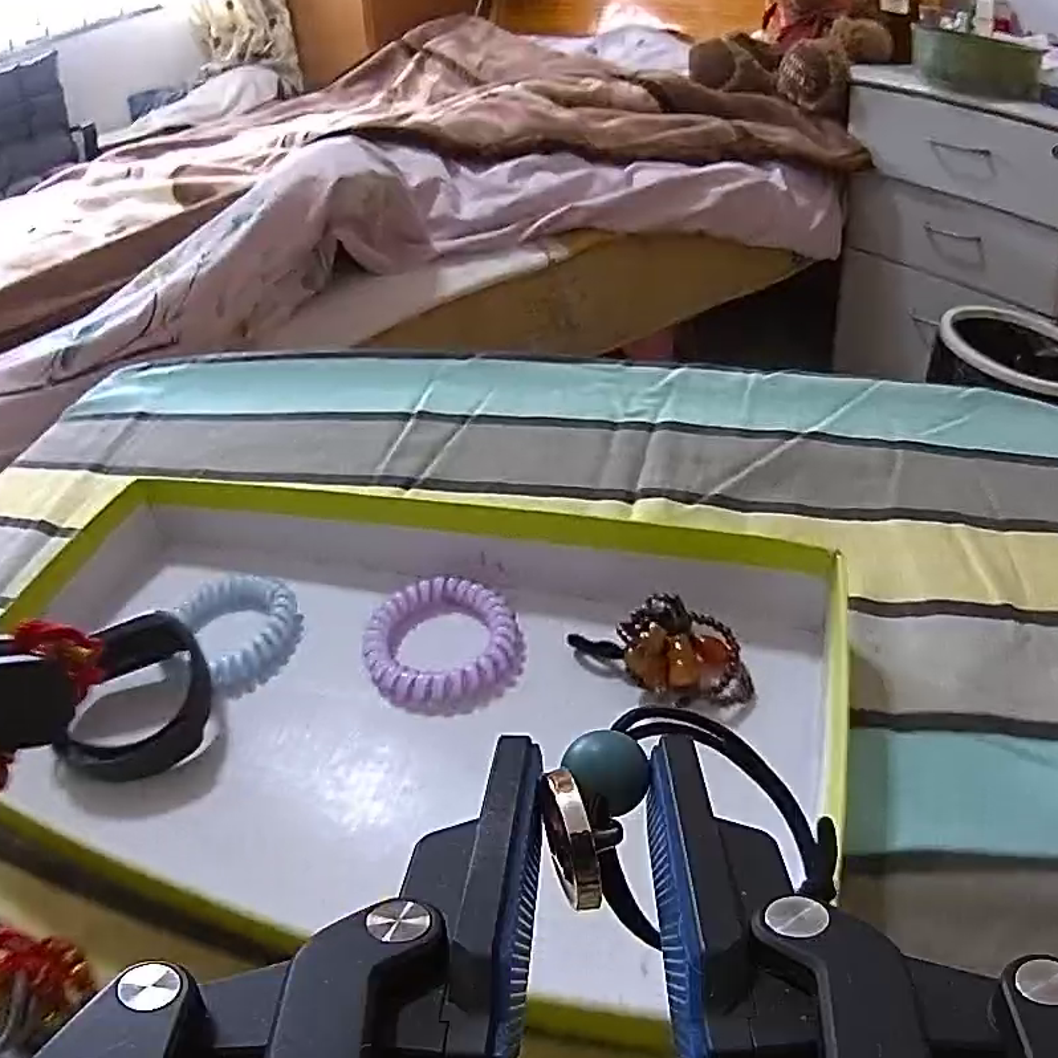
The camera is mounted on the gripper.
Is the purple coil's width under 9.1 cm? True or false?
true
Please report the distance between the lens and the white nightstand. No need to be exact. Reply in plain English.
I'd say 99 cm.
